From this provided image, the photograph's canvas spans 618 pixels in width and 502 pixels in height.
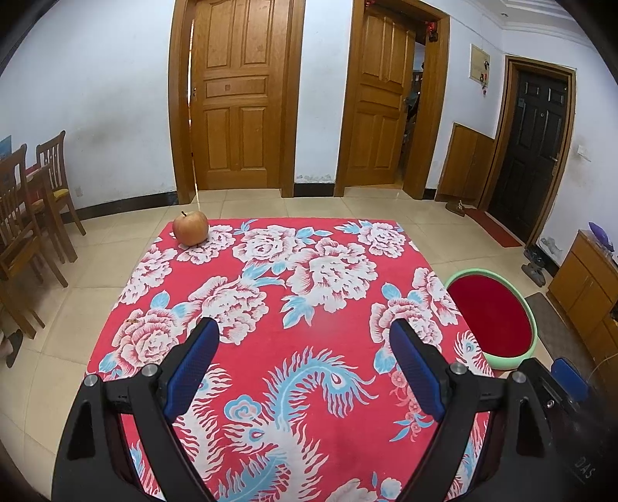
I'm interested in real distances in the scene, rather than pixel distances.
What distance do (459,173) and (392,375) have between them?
2.612m

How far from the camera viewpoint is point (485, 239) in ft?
5.578

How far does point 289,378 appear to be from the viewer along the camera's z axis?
23.6 centimetres

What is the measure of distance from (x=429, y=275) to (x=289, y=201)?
162.2 cm

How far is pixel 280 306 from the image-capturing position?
321 millimetres

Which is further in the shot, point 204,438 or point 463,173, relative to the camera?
point 463,173

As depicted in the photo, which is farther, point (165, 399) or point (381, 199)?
point (381, 199)

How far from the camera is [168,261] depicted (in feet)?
1.250

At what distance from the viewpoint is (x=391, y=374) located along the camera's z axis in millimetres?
243

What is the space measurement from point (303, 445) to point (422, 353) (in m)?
0.178

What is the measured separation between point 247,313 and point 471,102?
106.71 inches

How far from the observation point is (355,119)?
1872 millimetres

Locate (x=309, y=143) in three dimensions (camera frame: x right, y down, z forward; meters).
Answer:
(0.030, -0.882, 1.719)

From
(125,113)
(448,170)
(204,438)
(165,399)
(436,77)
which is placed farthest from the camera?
(448,170)

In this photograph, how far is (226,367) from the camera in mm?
238

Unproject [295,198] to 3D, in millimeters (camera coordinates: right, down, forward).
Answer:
(-87, -481, 1956)

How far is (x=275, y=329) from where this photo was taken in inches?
11.39

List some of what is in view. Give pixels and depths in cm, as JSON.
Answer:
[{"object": "flowered red cloth", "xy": [270, 309], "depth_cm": 31.6}]
